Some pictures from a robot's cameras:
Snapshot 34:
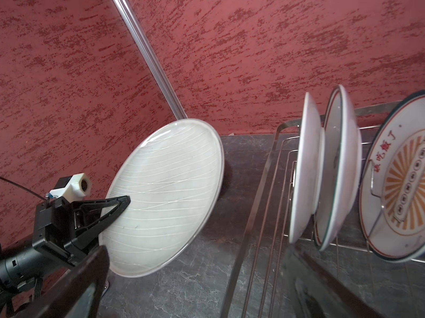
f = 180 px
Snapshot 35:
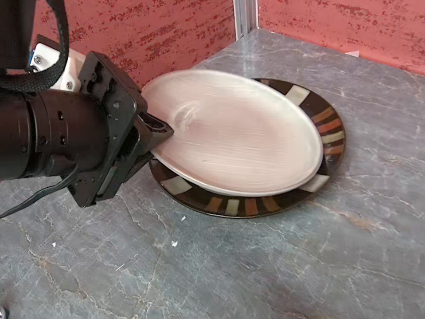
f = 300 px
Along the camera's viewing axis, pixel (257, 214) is 10.8 inches out.
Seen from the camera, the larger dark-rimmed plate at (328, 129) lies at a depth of 13.6 inches.
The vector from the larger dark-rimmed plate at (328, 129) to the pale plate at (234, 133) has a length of 4.2 inches.
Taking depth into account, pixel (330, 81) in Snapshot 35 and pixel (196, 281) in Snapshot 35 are 13.1 inches apart.
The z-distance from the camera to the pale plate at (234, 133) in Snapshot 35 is 13.9 inches.
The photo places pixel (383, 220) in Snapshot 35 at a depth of 11.1 inches.
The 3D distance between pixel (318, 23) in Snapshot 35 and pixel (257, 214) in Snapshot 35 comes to 15.8 inches.
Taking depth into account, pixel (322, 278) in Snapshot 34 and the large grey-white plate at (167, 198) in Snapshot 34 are 7.5 inches apart.
